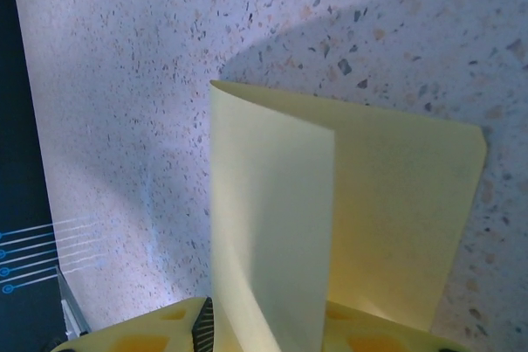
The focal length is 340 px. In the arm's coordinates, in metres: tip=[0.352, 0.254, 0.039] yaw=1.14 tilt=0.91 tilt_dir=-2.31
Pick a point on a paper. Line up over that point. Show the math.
Paper: pixel (407, 169)
Going straight down, the gripper lands at: (326, 279)
Offset right in the image ~ 0.024 m
Offset up in the image ~ 0.039 m
Image right, in the arm's axes = (cos(yaw), sin(yaw)) = (cos(1.14), sin(1.14)) = (0.418, 0.909)
Image up, in the arm's axes = (-sin(yaw), cos(yaw)) = (-0.909, 0.418)
Move = offset right * image right + offset up * image up = 0.024 * (0.418, 0.909) + 0.039 * (-0.909, 0.418) = (-0.025, 0.038) m
Goal = tip + move = (0.352, 0.254) + (-0.025, 0.038) = (0.327, 0.292) m
Distance to move = sqrt((-0.025)**2 + 0.038**2) = 0.045 m
Lined up to begin with (within 0.02 m)? 0.045 >= 0.02, so no
